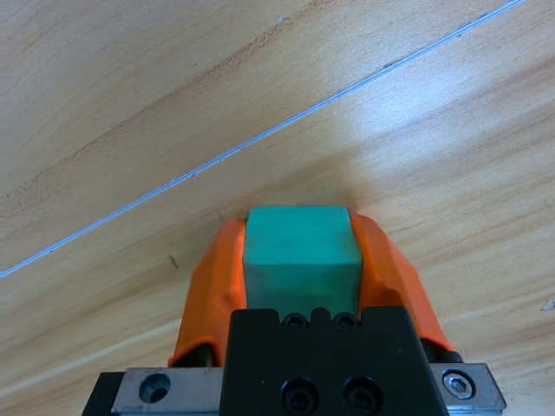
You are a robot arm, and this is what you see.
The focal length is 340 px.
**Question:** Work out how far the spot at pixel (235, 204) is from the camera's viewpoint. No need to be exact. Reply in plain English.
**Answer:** The camera is 147 mm from the spot at pixel (235, 204).

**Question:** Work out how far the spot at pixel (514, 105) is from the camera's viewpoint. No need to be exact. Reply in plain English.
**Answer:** The camera is 122 mm from the spot at pixel (514, 105).

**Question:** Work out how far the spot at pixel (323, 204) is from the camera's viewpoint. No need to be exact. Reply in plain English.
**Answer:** The camera is 145 mm from the spot at pixel (323, 204).

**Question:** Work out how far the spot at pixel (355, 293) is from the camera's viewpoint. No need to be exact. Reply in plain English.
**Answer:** The camera is 118 mm from the spot at pixel (355, 293).

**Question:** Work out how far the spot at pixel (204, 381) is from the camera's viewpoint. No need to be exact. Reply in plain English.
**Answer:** The camera is 75 mm from the spot at pixel (204, 381).

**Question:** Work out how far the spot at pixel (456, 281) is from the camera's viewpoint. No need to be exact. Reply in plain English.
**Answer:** The camera is 161 mm from the spot at pixel (456, 281).

